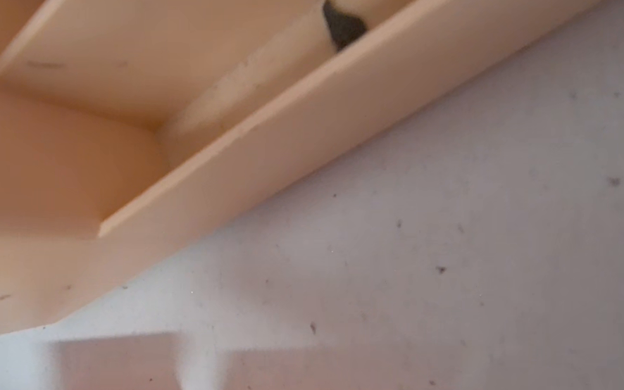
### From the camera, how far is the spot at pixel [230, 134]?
0.088 metres

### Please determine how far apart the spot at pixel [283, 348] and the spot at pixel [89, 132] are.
0.075 metres

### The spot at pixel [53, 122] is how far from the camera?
0.099 metres

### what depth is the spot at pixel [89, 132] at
0.108 metres

